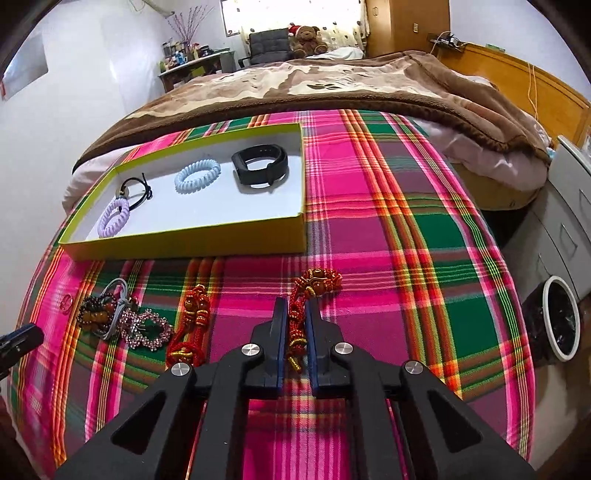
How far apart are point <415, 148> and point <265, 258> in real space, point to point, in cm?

21.9 centimetres

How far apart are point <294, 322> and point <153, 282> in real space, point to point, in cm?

11.3 centimetres

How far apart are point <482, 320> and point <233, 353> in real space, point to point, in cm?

14.6 centimetres

